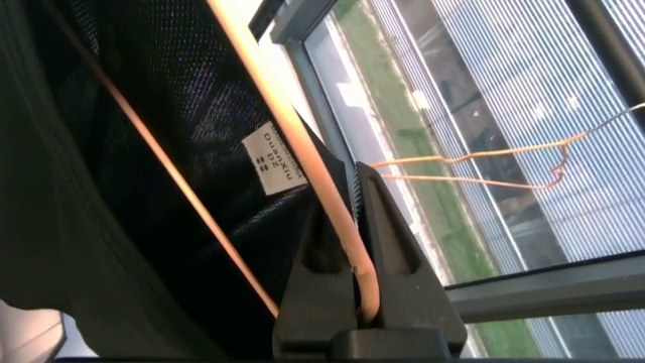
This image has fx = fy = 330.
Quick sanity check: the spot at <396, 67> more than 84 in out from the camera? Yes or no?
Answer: No.
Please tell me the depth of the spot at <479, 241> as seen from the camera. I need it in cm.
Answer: 131.8 cm.
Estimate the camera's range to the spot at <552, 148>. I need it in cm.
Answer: 106.1 cm.
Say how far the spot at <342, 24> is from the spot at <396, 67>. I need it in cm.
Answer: 37.6 cm.
